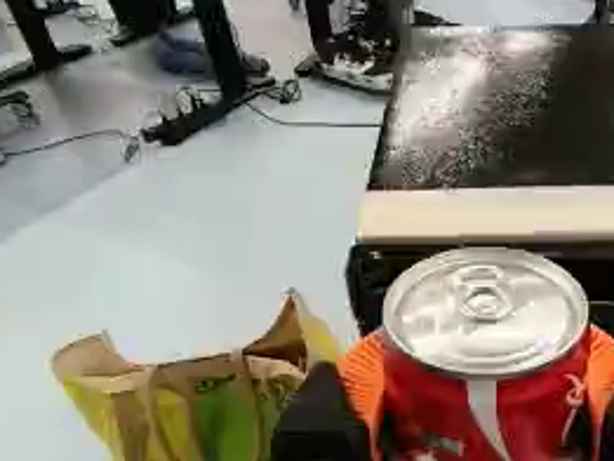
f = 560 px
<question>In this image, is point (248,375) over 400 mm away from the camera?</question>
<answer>Yes</answer>
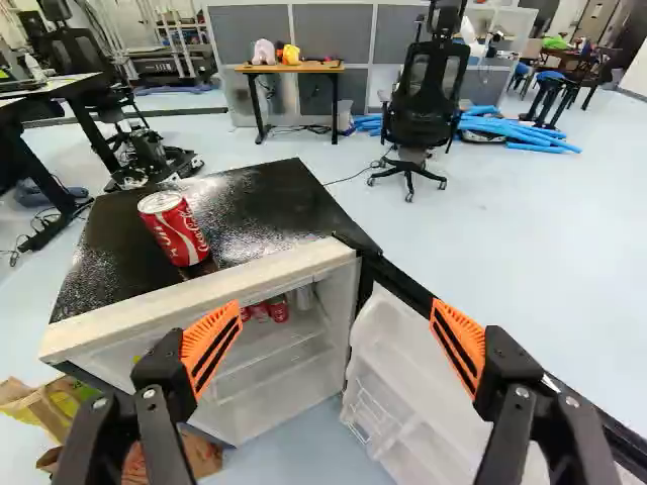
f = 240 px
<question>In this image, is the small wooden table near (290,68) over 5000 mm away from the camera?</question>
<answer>No</answer>
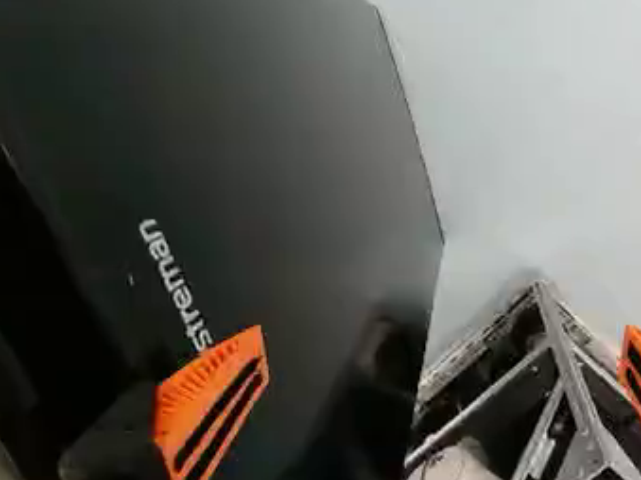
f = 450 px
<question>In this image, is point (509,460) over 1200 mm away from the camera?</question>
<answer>No</answer>
